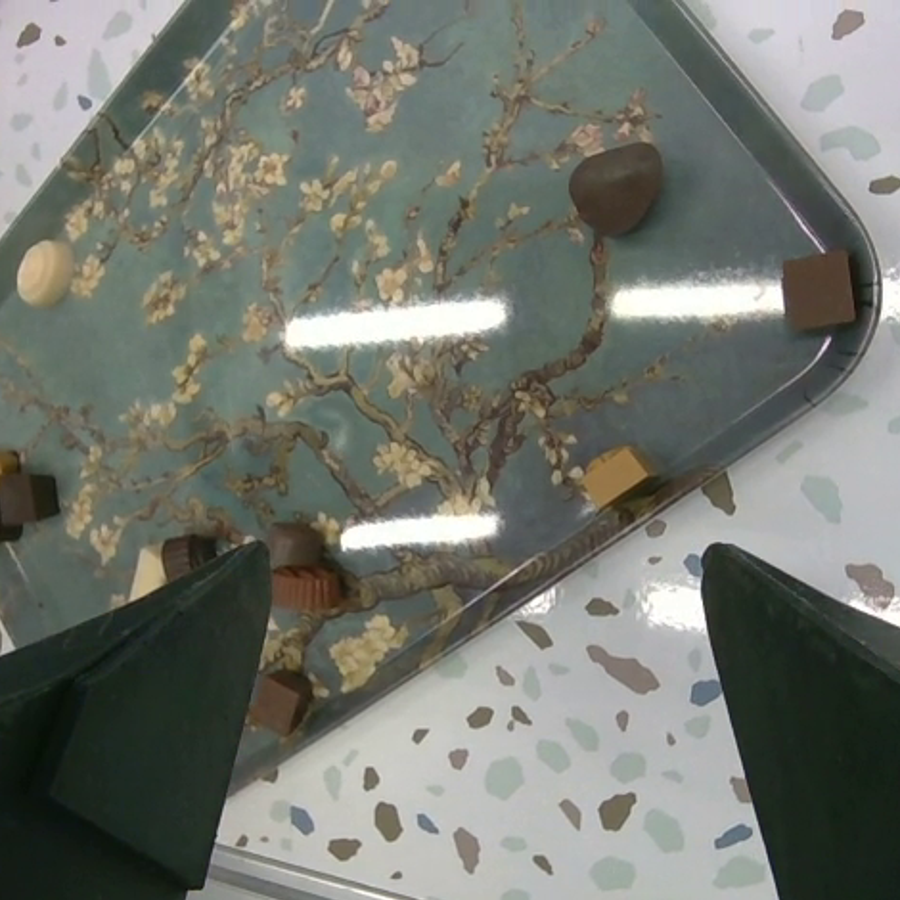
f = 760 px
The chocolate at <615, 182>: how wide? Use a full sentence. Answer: Side to side, the width of the chocolate at <615, 182> is about 31 millimeters.
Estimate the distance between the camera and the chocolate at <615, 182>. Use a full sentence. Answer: The camera sees the chocolate at <615, 182> at a depth of 261 millimeters.
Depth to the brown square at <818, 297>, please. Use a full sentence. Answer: The z-distance from the camera to the brown square at <818, 297> is 247 millimeters.
